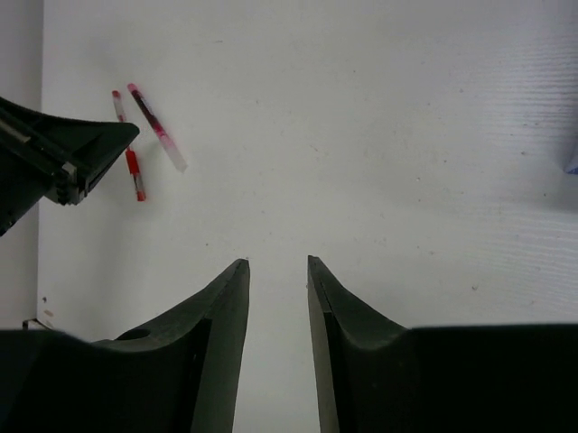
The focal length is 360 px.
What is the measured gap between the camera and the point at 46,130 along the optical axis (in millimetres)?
316

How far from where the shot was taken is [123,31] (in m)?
0.439

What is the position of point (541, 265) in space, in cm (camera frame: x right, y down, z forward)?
(15.2, 2.8, 21.4)

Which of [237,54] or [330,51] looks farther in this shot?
[237,54]

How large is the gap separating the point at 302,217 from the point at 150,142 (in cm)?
22.6

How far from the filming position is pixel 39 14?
591mm

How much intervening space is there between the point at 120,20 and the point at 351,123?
354 millimetres

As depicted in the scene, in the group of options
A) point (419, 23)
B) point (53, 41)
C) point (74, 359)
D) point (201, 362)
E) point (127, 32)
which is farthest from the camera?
point (53, 41)

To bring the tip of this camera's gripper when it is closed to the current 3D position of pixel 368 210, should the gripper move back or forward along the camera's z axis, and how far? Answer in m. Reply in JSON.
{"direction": "forward", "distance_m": 0.125}

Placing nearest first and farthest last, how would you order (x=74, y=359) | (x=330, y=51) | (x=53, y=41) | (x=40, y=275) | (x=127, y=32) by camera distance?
(x=74, y=359) → (x=330, y=51) → (x=127, y=32) → (x=53, y=41) → (x=40, y=275)

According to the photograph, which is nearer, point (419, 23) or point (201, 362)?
point (201, 362)

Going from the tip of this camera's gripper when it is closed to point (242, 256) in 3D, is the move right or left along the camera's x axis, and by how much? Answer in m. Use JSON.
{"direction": "left", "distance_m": 0.041}

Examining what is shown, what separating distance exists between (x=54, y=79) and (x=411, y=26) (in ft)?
1.778

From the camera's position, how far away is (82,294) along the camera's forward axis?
0.524m

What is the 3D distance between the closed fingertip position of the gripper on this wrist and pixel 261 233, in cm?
18.4

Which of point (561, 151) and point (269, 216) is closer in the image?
point (561, 151)

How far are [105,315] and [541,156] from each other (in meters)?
0.523

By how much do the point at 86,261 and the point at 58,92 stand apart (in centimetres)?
26.3

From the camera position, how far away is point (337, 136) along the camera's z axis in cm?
28.5

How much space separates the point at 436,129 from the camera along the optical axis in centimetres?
24.4

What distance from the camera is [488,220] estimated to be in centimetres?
22.9

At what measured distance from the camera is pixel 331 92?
0.286m

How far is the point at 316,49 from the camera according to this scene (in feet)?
0.956

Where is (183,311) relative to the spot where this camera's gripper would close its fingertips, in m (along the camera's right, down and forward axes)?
(-0.022, 0.004, -0.060)

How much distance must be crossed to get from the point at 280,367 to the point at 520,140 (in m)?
0.263

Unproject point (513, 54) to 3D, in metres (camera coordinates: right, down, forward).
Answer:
(0.137, -0.101, 0.217)

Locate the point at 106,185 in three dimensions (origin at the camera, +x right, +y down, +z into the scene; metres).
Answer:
(-0.247, -0.045, 0.475)
